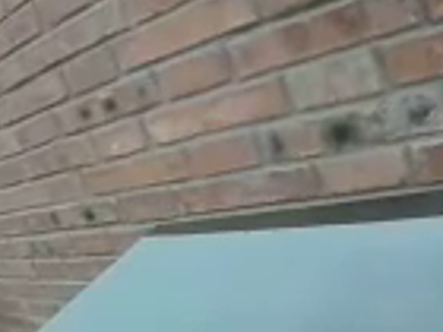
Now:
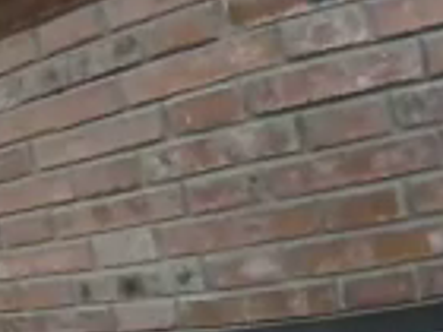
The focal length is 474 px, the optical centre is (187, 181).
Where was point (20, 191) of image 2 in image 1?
[181, 23]
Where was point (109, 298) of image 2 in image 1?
[310, 152]
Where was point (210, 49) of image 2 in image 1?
out of view
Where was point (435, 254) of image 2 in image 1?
out of view
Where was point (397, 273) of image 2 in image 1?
out of view
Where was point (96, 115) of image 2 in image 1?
out of view
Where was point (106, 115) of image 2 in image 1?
out of view
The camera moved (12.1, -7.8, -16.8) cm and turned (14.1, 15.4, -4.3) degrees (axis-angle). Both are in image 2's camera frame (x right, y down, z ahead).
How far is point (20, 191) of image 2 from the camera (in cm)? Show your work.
Same point in image 1: (181, 23)
Lens distortion: too large to triangulate
Depth by eye ≈ 78.3 cm
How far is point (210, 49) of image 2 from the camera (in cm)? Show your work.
Same point in image 1: out of view, so can't triangulate
Depth by eye ≈ 63.5 cm
